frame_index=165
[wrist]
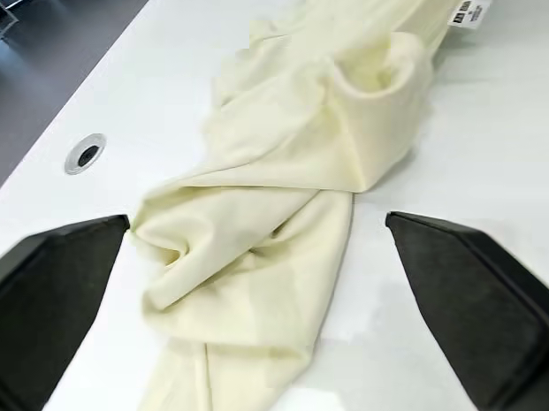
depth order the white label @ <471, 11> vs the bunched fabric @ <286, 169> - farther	the white label
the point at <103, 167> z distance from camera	0.298 m
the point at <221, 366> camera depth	0.151 m
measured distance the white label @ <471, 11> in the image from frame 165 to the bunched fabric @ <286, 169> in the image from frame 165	0.192 m
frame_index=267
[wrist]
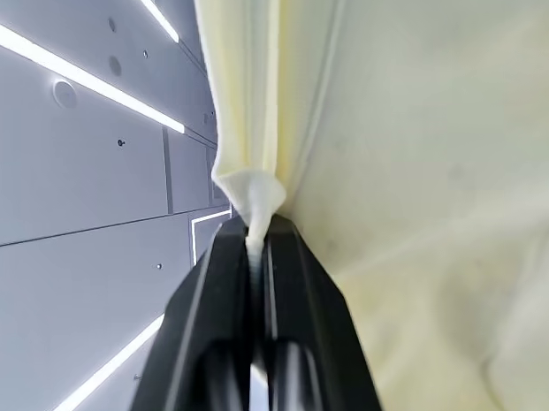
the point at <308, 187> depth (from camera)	0.089 m
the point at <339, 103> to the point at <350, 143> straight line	0.014 m
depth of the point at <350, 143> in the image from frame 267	0.093 m
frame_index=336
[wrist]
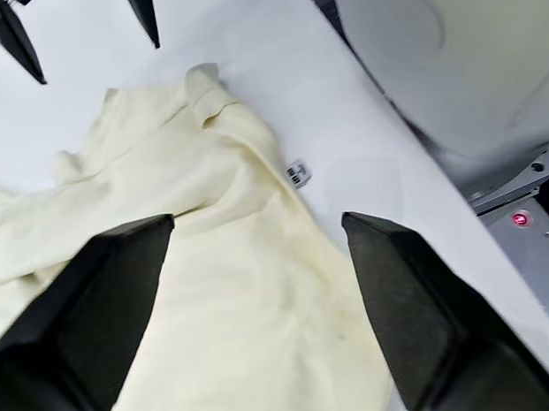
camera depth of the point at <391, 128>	0.199 m
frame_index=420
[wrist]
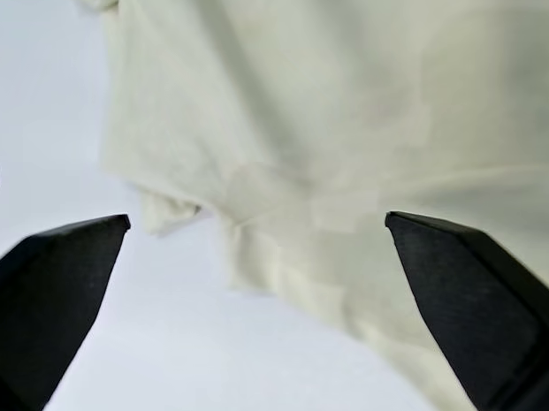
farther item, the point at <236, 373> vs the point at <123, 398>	the point at <123, 398>
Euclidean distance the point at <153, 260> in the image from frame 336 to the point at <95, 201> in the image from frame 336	0.210 m
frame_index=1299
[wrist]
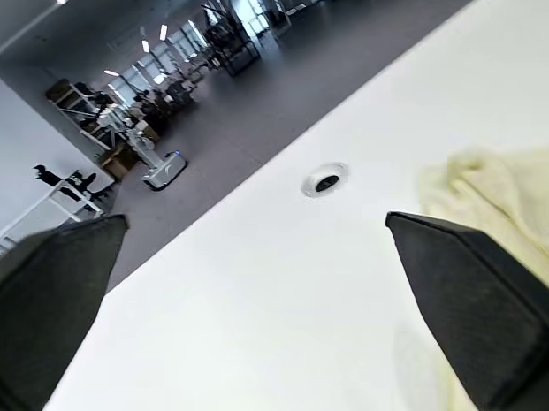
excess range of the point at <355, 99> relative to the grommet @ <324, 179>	0.109 m
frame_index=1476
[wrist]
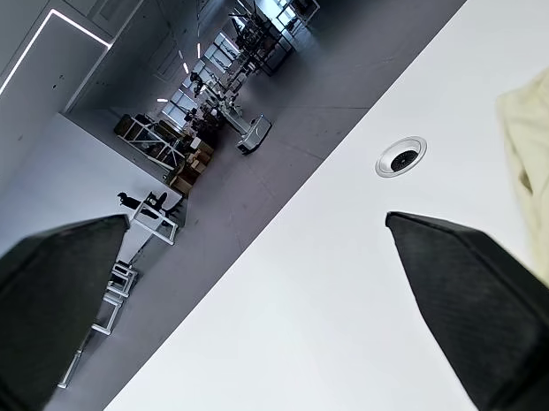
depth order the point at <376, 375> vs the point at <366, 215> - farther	the point at <366, 215>
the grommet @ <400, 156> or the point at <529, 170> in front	the point at <529, 170>
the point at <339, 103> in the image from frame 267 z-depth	0.090 m
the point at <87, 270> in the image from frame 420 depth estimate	0.078 m
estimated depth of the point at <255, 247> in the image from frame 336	0.187 m
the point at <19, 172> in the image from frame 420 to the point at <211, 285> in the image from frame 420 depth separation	0.101 m
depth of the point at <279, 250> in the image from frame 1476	0.413 m
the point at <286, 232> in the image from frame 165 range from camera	0.168 m
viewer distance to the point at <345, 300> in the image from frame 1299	0.207 m
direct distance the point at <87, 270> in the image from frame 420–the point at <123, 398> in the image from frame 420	0.192 m
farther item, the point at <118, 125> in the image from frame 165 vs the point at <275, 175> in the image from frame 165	the point at <118, 125> in the image from frame 165
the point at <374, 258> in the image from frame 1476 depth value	0.272 m
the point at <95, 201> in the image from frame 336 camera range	0.251 m
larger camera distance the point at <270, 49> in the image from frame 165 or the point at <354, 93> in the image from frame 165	the point at <270, 49> in the image from frame 165
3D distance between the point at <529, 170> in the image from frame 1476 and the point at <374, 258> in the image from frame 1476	0.141 m
